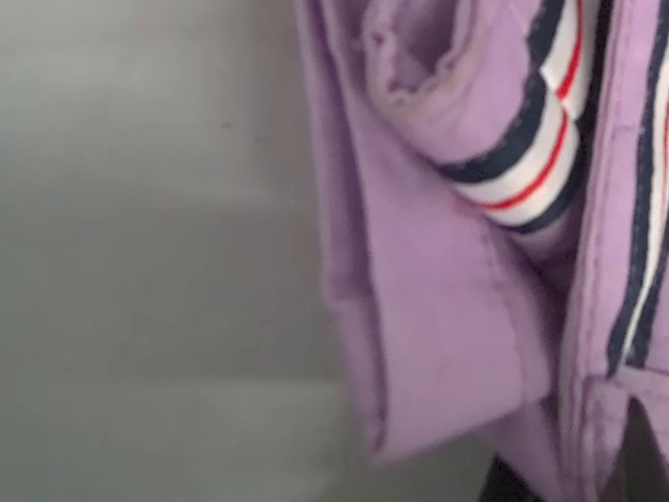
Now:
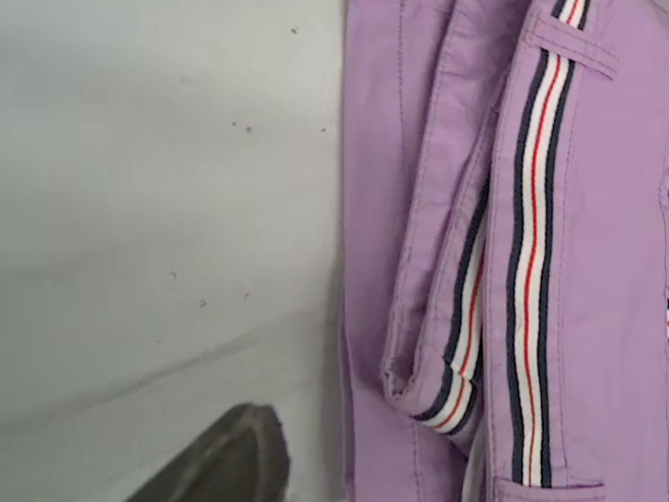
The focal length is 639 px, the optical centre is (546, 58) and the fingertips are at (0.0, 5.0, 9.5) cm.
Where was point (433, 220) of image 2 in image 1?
out of view
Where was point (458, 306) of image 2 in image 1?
out of view
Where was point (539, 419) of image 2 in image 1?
[663, 246]
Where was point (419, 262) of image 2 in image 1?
out of view
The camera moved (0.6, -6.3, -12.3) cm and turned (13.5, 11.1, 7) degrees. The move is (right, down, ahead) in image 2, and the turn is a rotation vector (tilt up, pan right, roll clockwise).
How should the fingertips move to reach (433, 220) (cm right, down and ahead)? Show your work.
Match in image 1: out of view, so can't triangulate
Depth ≈ 21.6 cm
Right of the camera ≈ -3.8 cm
Down from the camera ≈ 5.2 cm
Offset = (right, down, depth) - fingertips = (-3.8, 5.2, 21.6) - (0.0, 5.0, 9.5) = (-3.8, 0.2, 12.1) cm
If I closed now, would that point be between the fingertips? no
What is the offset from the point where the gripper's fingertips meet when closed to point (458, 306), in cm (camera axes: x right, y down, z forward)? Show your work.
Match in image 1: out of view, so can't triangulate
Depth ≈ 20.1 cm
Right of the camera ≈ -2.8 cm
Down from the camera ≈ 7.3 cm
Offset = (right, down, depth) - fingertips = (-2.8, 7.3, 20.1) - (0.0, 5.0, 9.5) = (-2.8, 2.3, 10.6) cm
If I closed now, would that point be between the fingertips? no
